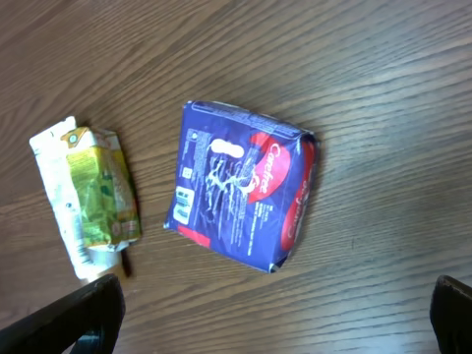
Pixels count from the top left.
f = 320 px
Quick sanity check: is the purple packet located at column 246, row 153 closer than 30 cm to the end effector tips? (yes/no)
Yes.
